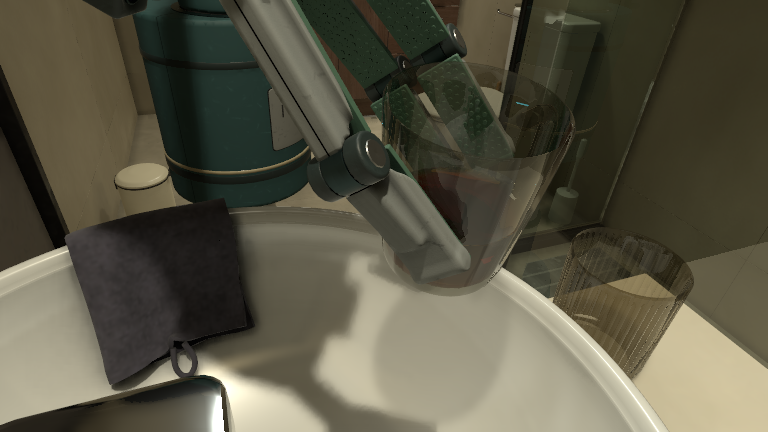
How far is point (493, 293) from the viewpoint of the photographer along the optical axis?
33.5cm

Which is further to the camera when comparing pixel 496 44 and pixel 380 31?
pixel 380 31

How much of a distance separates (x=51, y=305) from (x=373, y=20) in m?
2.537

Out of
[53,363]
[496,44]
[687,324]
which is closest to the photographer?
[53,363]

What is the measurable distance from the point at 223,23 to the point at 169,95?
0.537ft

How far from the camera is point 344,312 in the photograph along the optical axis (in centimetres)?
39.5

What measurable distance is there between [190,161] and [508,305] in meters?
0.679

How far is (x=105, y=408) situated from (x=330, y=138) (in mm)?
107

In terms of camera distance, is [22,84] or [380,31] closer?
[22,84]

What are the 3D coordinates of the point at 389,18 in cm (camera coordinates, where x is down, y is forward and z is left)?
(-10.4, 23.6, -0.3)

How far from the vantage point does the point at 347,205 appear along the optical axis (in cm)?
203.6

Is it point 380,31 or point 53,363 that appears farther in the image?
point 380,31

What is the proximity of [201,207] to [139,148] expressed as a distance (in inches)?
93.42

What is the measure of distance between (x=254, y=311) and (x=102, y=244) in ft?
0.423

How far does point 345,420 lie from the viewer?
0.356 metres

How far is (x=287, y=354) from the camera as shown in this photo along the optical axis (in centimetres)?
38.5

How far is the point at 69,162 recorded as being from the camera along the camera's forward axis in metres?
1.399

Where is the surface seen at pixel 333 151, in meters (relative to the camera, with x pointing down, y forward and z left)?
(-0.024, 0.167, 0.019)

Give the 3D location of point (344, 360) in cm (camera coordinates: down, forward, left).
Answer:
(12.3, 38.2, 3.4)

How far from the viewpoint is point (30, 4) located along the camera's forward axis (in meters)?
1.290

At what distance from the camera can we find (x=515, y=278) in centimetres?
32.6

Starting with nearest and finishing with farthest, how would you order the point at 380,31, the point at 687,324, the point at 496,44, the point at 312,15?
the point at 312,15
the point at 687,324
the point at 496,44
the point at 380,31

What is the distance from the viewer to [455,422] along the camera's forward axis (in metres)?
0.337
